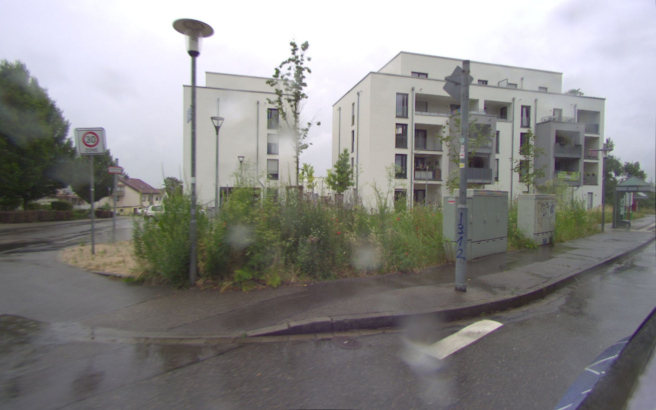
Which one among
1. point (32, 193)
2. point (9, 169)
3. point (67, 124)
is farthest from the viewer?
point (67, 124)

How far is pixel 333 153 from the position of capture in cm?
4484

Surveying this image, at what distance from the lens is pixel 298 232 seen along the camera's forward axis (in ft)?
21.4

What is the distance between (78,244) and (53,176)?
24470 mm

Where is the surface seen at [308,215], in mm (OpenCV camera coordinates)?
(-290, 272, 6491)

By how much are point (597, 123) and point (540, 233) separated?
40.1 m

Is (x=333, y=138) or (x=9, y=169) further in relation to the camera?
(x=333, y=138)

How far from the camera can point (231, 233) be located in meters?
5.43

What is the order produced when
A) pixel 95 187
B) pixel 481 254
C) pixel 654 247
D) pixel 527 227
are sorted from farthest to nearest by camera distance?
pixel 95 187 > pixel 654 247 > pixel 527 227 > pixel 481 254

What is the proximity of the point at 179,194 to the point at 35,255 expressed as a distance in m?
5.47

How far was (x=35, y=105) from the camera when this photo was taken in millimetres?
25788

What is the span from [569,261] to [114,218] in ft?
41.9

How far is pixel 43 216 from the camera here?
92.2 feet

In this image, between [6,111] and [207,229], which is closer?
[207,229]

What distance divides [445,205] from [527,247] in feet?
13.7

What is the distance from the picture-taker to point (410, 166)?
33869 millimetres

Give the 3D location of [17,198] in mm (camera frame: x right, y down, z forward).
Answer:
(-24859, -227, 27545)

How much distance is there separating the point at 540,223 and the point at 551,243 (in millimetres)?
1309

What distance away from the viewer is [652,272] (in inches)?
295

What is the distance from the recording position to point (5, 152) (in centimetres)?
2329

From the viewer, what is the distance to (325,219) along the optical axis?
682 cm

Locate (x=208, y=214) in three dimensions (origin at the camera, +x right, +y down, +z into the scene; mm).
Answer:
(-2162, 232, 6376)
